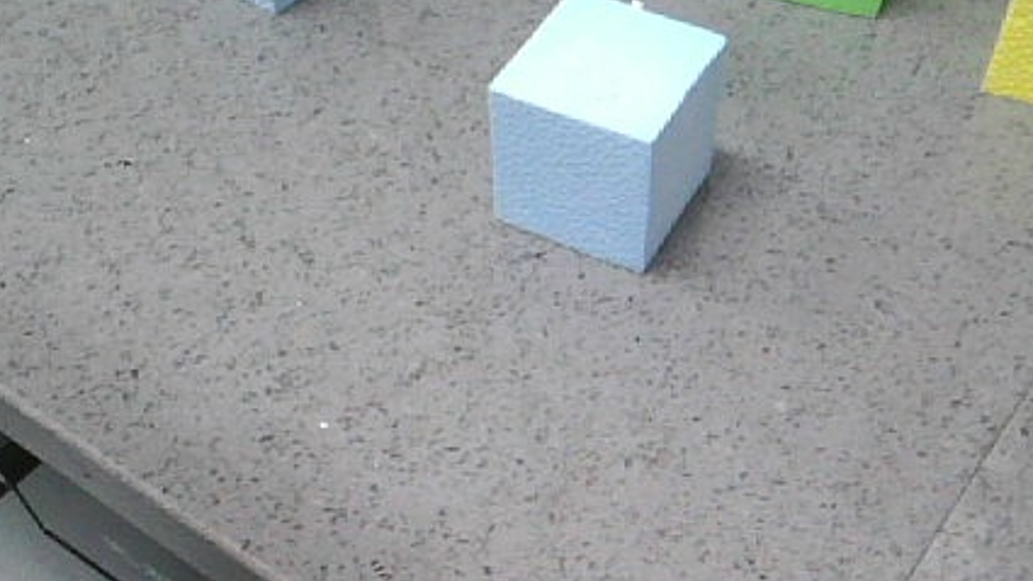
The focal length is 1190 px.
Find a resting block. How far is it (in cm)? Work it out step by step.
Pixel: (606, 96)
Opposite edges: (561, 242), (639, 7)
Apparent size = √((639 − 561)² + (242 − 7)²) = 248 px
True size ≈ 8.2 cm
Distance from the camera = focal length × true size ÷ apparent size = 1190 × 8.2 ÷ 248 = 39.3 cm
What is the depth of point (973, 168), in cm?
44.9
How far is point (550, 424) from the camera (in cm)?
38.4
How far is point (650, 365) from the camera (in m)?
0.397
